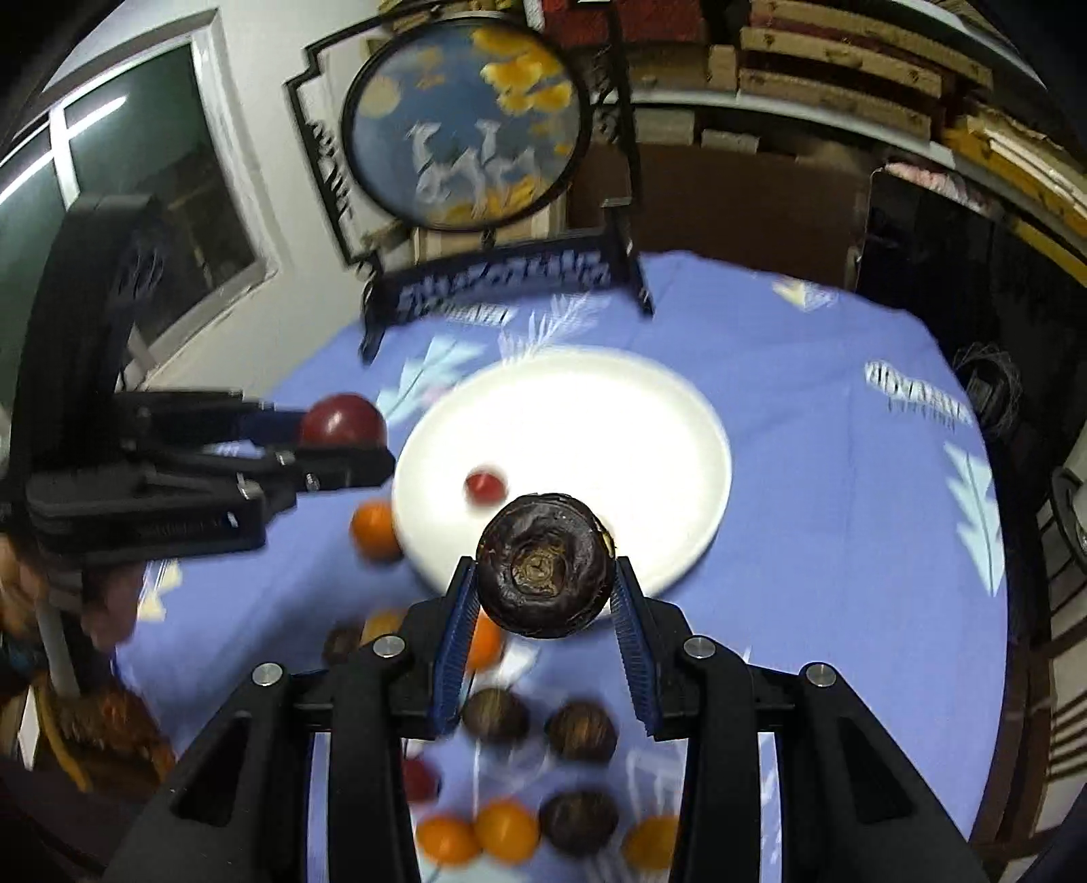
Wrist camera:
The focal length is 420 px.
> Which of the white plate near 605,427 or the dark brown round fruit near 545,556 is the shorter distance from the camera?
dark brown round fruit
> How wide is the dark brown round fruit near 545,556, so I know how far to open the claw in cm? Round it. Number only.
4
> Where along the depth axis is the small orange near 371,522, counting from the camera in cm? Round it. Number only.
28
